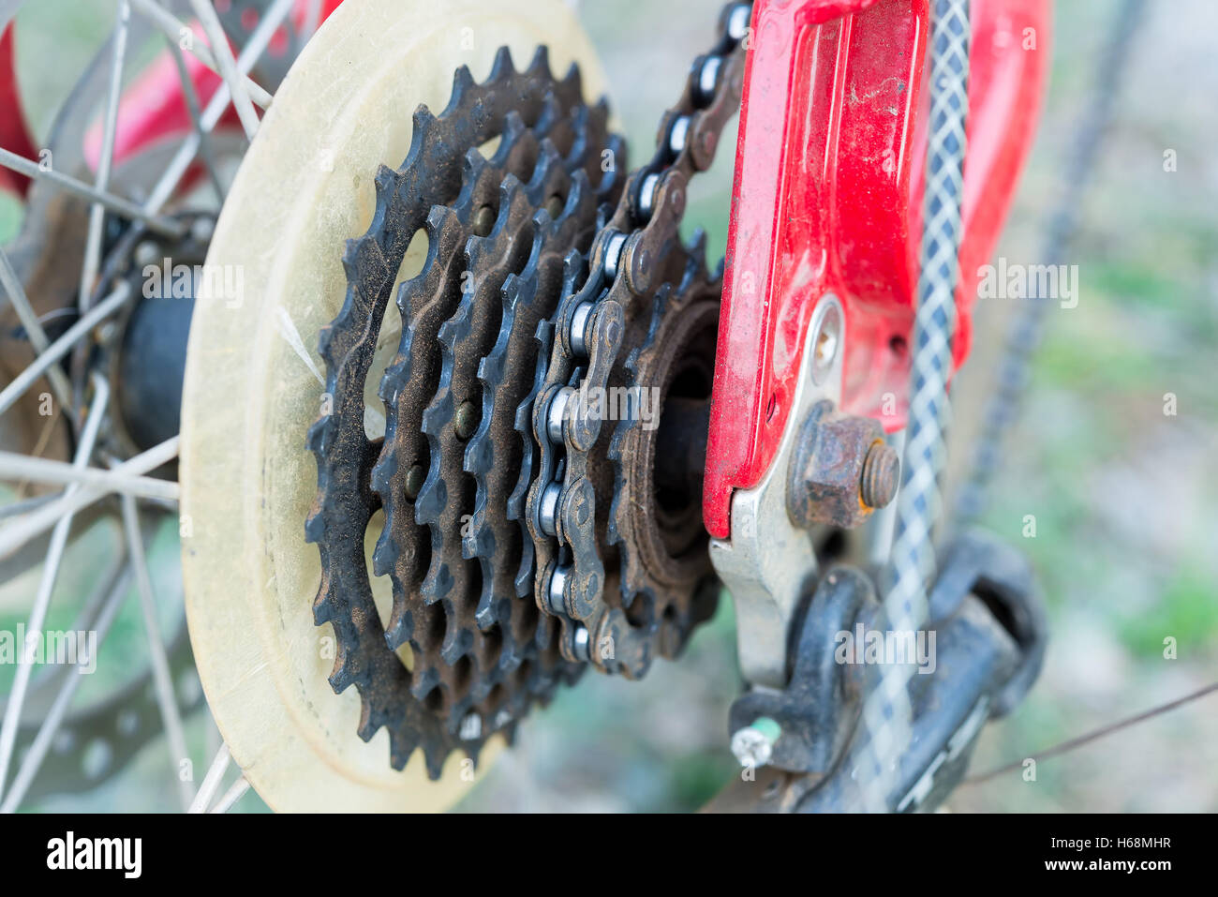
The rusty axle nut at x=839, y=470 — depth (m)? About 0.251 metres.
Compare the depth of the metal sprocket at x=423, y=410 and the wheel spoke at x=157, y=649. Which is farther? Probably the wheel spoke.
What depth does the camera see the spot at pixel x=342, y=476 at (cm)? 23.7 centimetres, roughly.
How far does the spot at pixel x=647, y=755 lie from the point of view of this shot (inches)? 15.5 inches, roughly.
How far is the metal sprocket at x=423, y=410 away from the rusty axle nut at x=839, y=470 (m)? Roughly 0.063 metres.
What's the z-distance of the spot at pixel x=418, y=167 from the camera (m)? The camera is 0.242 metres from the spot at pixel x=418, y=167.
